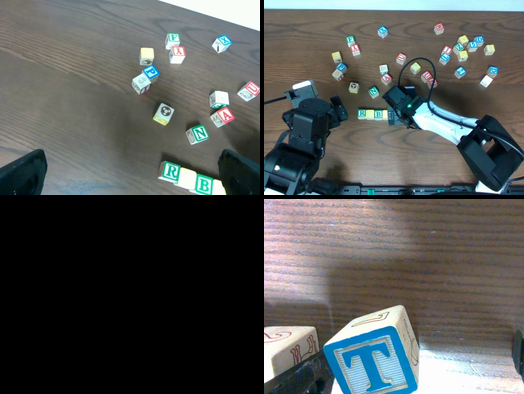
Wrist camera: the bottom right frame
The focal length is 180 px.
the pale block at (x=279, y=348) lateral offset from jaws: left by 59 mm
